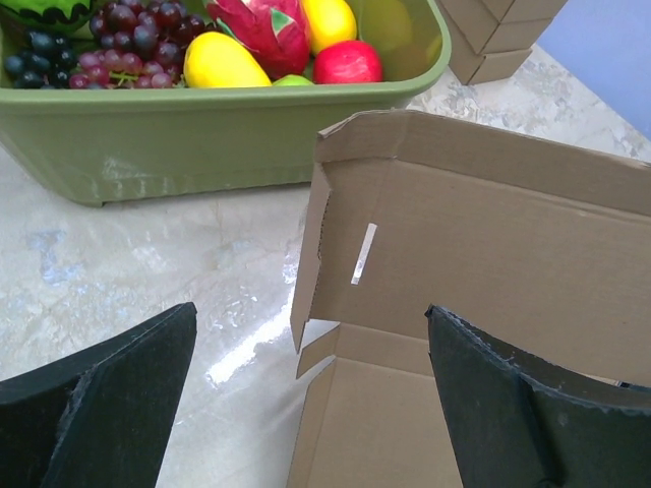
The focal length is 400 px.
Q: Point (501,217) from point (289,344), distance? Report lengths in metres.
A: 0.229 m.
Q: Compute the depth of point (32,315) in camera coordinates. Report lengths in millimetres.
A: 325 mm.
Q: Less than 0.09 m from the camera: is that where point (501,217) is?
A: No.
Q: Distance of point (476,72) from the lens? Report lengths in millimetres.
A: 552 mm.
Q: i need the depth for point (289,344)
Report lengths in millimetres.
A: 365 mm.
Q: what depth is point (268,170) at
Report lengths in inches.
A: 14.5 in.
